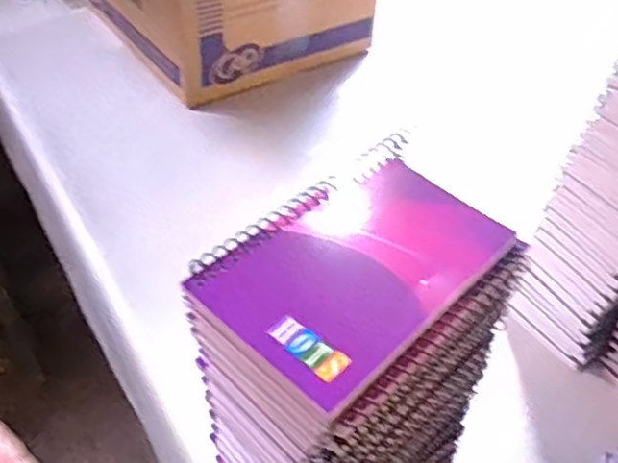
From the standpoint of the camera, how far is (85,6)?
85.9 centimetres

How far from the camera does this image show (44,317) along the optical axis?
4.393 ft

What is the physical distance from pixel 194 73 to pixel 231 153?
9.5 cm

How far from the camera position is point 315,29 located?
2.520 feet

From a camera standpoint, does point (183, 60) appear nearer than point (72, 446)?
Yes

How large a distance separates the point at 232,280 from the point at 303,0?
55.8cm

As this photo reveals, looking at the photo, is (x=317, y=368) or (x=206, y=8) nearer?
(x=317, y=368)

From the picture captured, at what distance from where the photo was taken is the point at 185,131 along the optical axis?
0.701m

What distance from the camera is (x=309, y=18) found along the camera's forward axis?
0.752 m

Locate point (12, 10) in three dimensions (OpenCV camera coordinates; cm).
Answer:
(-38.8, -29.0, 83.9)

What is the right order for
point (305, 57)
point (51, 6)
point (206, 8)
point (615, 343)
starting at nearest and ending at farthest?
point (615, 343) < point (206, 8) < point (305, 57) < point (51, 6)

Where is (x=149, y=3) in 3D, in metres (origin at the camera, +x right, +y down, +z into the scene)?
(-0.173, -0.248, 0.694)

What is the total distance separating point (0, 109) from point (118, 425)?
0.779 meters

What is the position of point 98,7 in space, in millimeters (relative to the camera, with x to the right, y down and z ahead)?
(-273, -291, 829)

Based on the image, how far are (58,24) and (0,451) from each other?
75.8 centimetres

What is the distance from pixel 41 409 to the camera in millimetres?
1345

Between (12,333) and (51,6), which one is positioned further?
(12,333)

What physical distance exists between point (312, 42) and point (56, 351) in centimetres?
92.8

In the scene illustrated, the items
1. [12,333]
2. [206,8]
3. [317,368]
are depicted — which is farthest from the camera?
[12,333]

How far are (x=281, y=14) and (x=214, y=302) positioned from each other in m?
0.552

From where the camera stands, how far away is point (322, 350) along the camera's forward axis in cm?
23.5

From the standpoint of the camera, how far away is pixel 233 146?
2.370ft

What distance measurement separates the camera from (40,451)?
4.315 ft
